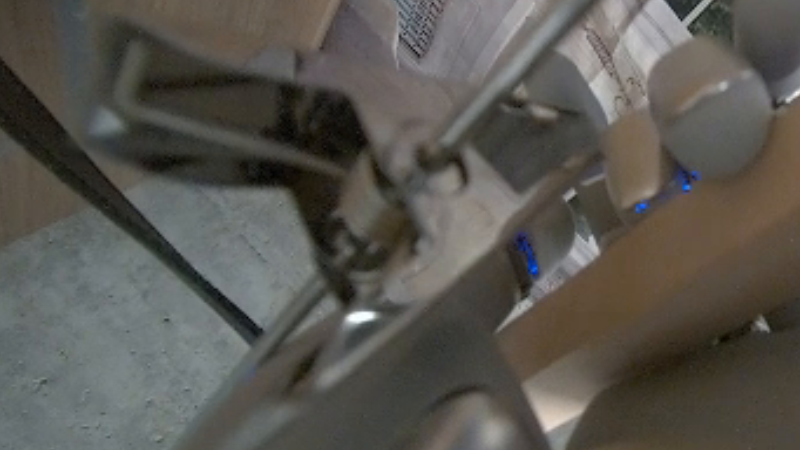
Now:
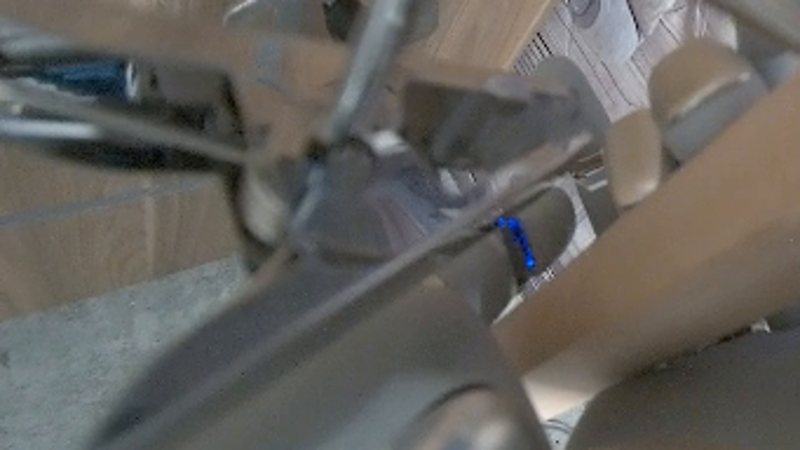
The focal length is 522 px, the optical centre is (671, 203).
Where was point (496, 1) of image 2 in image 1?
out of view
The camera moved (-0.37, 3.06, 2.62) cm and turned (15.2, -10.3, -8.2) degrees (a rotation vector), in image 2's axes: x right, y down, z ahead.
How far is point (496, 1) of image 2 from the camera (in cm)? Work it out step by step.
In image 1: out of view, so can't triangulate
Estimated depth ≈ 52.9 cm
